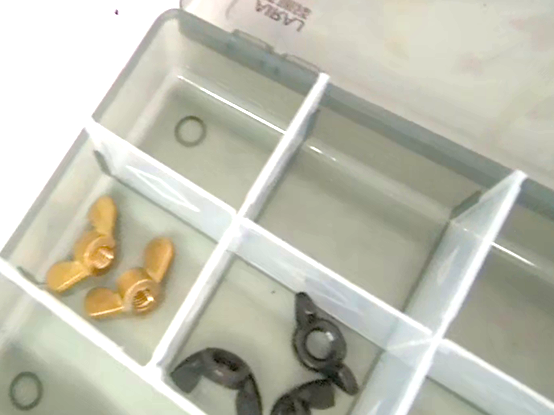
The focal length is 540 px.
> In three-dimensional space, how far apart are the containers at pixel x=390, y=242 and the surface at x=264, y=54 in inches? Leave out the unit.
3.7
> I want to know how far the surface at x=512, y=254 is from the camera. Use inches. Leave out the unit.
10.5
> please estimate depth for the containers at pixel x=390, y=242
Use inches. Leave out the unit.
10.4
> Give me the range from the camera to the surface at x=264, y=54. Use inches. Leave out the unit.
9.3
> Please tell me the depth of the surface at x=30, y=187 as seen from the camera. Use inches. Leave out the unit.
10.0
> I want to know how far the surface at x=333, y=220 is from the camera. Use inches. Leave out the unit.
10.4
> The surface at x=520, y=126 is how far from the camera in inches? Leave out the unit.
11.2
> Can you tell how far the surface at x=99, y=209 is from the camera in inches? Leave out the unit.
9.6
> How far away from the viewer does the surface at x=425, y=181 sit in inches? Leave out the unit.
10.1
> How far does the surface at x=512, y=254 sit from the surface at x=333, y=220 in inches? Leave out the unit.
2.8
